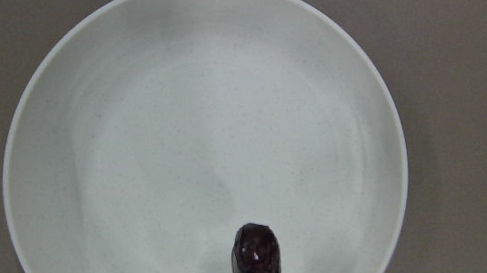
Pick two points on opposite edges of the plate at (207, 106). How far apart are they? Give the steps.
Physical size: about 18.4 cm
Edges: (6, 148), (404, 148)
Size in the image = 404 - 6 = 398 px
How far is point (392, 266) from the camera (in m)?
0.230
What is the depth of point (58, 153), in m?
0.198
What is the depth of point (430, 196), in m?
0.232
